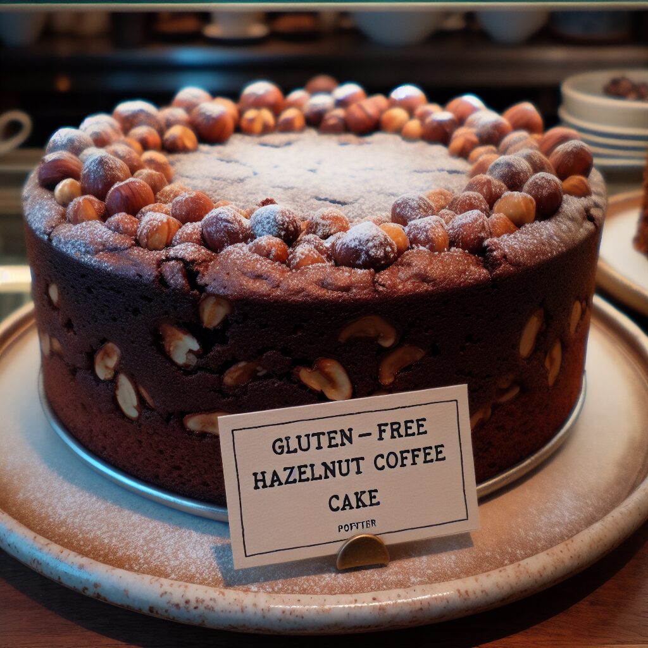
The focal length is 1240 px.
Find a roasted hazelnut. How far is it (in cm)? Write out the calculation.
Location: (365, 248)
Edge pixels: (333, 248), (396, 247)
Apparent size = sqrt((396 - 333)^2 + (248 - 247)^2) = 63 px
Physical size ≈ 2.0 cm
Distance from the camera = focal length * physical size / apparent size = 1240 * 2.0 / 63 = 39.4 cm
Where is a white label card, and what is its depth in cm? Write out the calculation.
Location: (348, 474)
Edge pixels: (226, 493), (471, 451)
Apparent size = sqrt((471 - 226)^2 + (493 - 451)^2) = 249 px
Physical size ≈ 7.9 cm
Distance from the camera = focal length * physical size / apparent size = 1240 * 7.9 / 249 = 39.3 cm
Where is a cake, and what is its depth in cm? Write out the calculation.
Location: (307, 267)
Edge pixels: (35, 286), (595, 247)
Apparent size = sqrt((595 - 35)^2 + (286 - 247)^2) = 561 px
Physical size ≈ 19.3 cm
Distance from the camera = focal length * physical size / apparent size = 1240 * 19.3 / 561 = 42.7 cm
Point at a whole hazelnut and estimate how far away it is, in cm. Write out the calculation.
Location: (102, 174)
Edge pixels: (81, 188), (124, 162)
Apparent size = sqrt((124 - 81)^2 + (188 - 162)^2) = 50 px
Physical size ≈ 1.8 cm
Distance from the camera = focal length * physical size / apparent size = 1240 * 1.8 / 50 = 44.6 cm
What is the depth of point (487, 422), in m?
0.429
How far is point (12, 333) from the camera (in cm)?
54.1
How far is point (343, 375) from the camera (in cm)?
40.1
